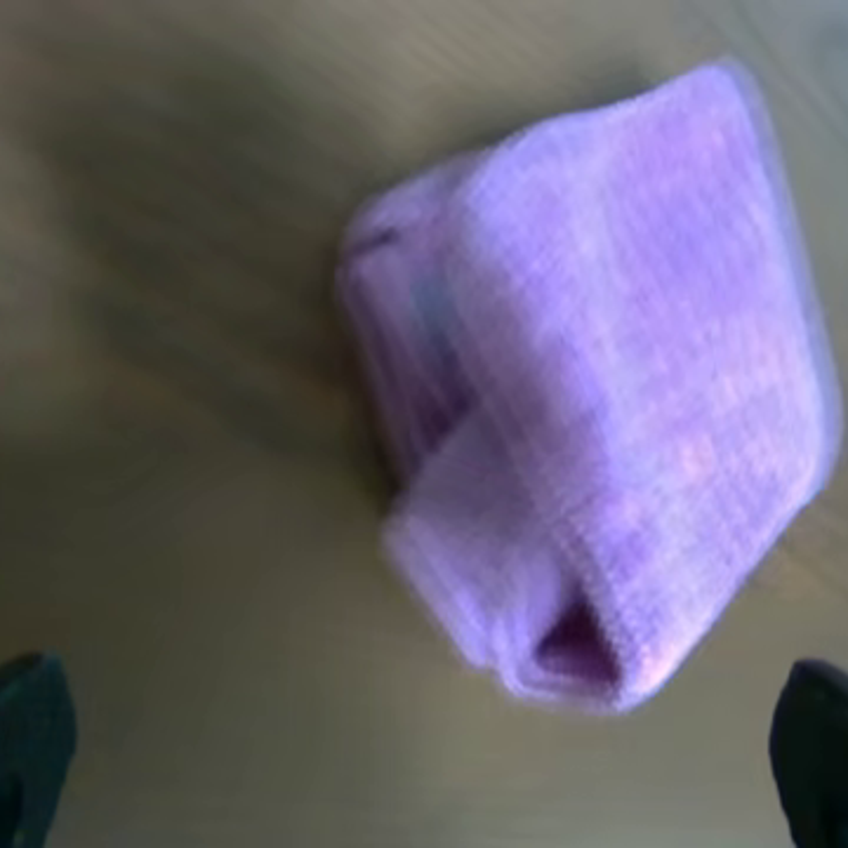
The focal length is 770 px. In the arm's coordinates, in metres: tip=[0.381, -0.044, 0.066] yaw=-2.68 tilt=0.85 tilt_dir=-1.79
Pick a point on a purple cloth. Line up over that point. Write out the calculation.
Purple cloth: pixel (580, 297)
Spot straight below the gripper: (192, 637)
Gap right in the image: about 0.067 m
Gap up in the image: about 0.074 m
Image right, in the arm's axes = (cos(yaw), sin(yaw)) = (cos(-2.68), sin(-2.68)) = (-0.895, -0.445)
Image up, in the arm's axes = (-sin(yaw), cos(yaw)) = (0.445, -0.895)
Move = gap right * image right + gap up * image up = 0.067 * (-0.895, -0.445) + 0.074 * (0.445, -0.895) = (-0.027, -0.096) m
Goal = tip + move = (0.381, -0.044) + (-0.027, -0.096) = (0.354, -0.140) m
Distance to move = sqrt((-0.027)^2 + (-0.096)^2) = 0.100 m
Lined up before moving (within 0.02 m)? 0.100 >= 0.02, so no
